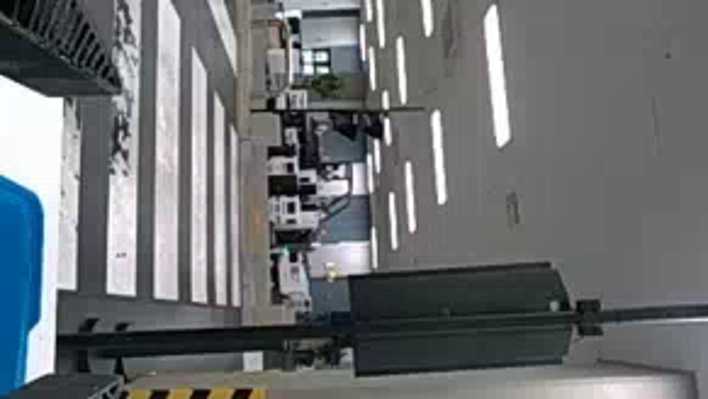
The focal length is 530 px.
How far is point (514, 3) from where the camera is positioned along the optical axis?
4.489 meters

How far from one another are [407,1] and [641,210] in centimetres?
543.7

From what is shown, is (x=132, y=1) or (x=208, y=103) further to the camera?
(x=208, y=103)

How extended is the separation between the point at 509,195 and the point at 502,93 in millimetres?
894

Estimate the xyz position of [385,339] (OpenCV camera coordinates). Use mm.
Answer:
(98, 453, 1697)

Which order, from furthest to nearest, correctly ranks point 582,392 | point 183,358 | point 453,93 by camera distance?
point 453,93 → point 183,358 → point 582,392

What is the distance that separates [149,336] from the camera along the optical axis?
162.1 cm

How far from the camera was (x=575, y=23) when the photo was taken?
3.495 m

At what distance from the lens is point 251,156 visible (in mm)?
7527

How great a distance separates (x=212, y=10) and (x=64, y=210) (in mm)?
4030

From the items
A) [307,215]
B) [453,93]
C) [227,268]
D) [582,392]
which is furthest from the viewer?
[307,215]

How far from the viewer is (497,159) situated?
497.1 centimetres

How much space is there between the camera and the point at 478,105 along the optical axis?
5557mm

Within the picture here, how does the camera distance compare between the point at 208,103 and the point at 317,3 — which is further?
the point at 317,3

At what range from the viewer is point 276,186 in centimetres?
898.4

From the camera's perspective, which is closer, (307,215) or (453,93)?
(453,93)

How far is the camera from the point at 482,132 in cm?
539.2

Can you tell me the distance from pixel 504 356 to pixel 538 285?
10.30 inches

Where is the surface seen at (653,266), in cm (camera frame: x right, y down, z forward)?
(147.1, 33.6, 271.5)

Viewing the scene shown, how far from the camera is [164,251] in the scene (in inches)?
137.86

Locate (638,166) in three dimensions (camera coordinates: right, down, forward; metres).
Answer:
(1.448, -0.163, 2.840)

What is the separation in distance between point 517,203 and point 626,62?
1759 millimetres

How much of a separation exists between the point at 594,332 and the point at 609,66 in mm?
1947
